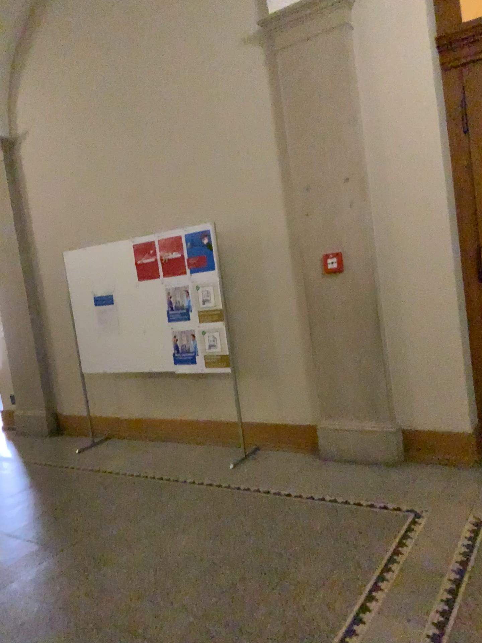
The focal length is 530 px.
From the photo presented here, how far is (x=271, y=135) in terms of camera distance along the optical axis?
412 cm

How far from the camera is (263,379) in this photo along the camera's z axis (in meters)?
4.47

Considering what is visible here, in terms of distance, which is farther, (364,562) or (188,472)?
(188,472)

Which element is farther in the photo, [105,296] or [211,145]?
[105,296]

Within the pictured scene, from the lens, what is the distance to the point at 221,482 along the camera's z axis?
3.90m

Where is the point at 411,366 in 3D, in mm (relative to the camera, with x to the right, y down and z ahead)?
(1216, 370, 3768)

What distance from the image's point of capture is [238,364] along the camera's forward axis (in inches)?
181

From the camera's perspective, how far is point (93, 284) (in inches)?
195

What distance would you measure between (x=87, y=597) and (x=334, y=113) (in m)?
3.31

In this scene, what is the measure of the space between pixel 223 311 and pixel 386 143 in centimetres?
179

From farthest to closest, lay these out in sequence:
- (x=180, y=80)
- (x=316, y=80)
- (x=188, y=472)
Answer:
(x=180, y=80)
(x=188, y=472)
(x=316, y=80)

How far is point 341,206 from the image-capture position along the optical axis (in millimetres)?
3777

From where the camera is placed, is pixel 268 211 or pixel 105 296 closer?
pixel 268 211

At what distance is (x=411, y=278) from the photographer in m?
3.68

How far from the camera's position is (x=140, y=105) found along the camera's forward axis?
4.78 meters

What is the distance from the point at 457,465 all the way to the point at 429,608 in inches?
61.7

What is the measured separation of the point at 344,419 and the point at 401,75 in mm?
2421

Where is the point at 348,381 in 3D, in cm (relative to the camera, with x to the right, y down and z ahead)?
(80, 49, 391)

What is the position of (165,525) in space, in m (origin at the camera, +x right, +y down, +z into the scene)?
(-0.46, 1.31, 3.32)

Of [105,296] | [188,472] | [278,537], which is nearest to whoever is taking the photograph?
[278,537]

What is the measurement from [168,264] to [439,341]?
7.33ft

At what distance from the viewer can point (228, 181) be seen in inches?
173

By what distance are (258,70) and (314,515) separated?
3221mm
